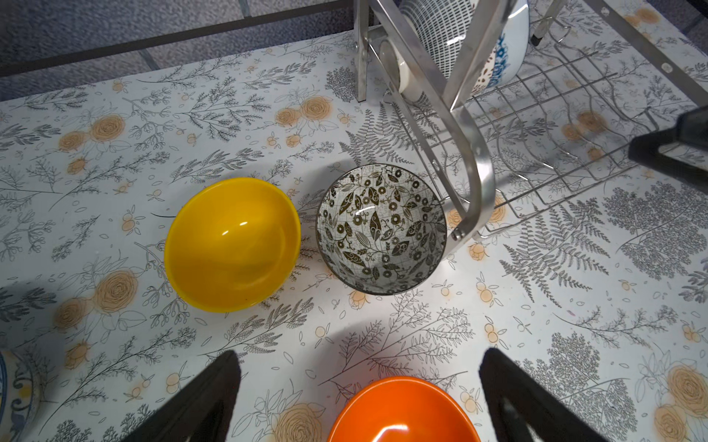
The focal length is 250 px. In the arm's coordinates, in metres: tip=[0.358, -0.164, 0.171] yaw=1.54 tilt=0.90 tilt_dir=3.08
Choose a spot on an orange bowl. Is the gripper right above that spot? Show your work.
Orange bowl: at (402, 409)
Where the gripper would land: (351, 348)
Error right in the image ≈ 0.042 m
Error up in the image ≈ -0.043 m
Image right, in the arm's axes = (cos(yaw), sin(yaw)) = (cos(1.54), sin(1.54)) = (0.031, 1.000)
Image up, in the arm's axes = (-sin(yaw), cos(yaw)) = (-1.000, 0.031)
Move = error right · image right + error up · image up = 0.042 · (0.031, 1.000) + (-0.043) · (-1.000, 0.031) = (0.044, 0.041) m
Target = tip + move = (0.358, -0.164) + (0.044, 0.041) = (0.402, -0.123) m
Distance to move = √(0.044² + 0.041²) = 0.060 m
Lined up (within 0.02 m)? 0.060 ≥ 0.02, so no
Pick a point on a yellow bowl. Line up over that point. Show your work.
Yellow bowl: at (231, 245)
Where the gripper would land: (351, 348)
Error right in the image ≈ -0.122 m
Error up in the image ≈ 0.088 m
Image right, in the arm's axes = (cos(yaw), sin(yaw)) = (cos(1.54), sin(1.54)) = (0.031, 1.000)
Image up, in the arm's axes = (-sin(yaw), cos(yaw)) = (-1.000, 0.031)
Move = error right · image right + error up · image up = -0.122 · (0.031, 1.000) + 0.088 · (-1.000, 0.031) = (-0.092, -0.119) m
Target = tip + move = (0.358, -0.164) + (-0.092, -0.119) = (0.266, -0.283) m
Distance to move = √((-0.092)² + (-0.119)²) = 0.150 m
Lined up already (within 0.02 m)? 0.150 ≥ 0.02, so no
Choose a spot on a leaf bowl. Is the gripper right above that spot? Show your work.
Leaf bowl: at (381, 229)
Where the gripper would land: (351, 348)
Error right in the image ≈ 0.032 m
Error up in the image ≈ 0.110 m
Image right, in the arm's axes = (cos(yaw), sin(yaw)) = (cos(1.54), sin(1.54)) = (0.031, 1.000)
Image up, in the arm's axes = (-sin(yaw), cos(yaw)) = (-1.000, 0.031)
Move = error right · image right + error up · image up = 0.032 · (0.031, 1.000) + 0.110 · (-1.000, 0.031) = (-0.109, 0.035) m
Target = tip + move = (0.358, -0.164) + (-0.109, 0.035) = (0.249, -0.129) m
Distance to move = √((-0.109)² + 0.035²) = 0.114 m
Lined up (within 0.02 m)? 0.114 ≥ 0.02, so no
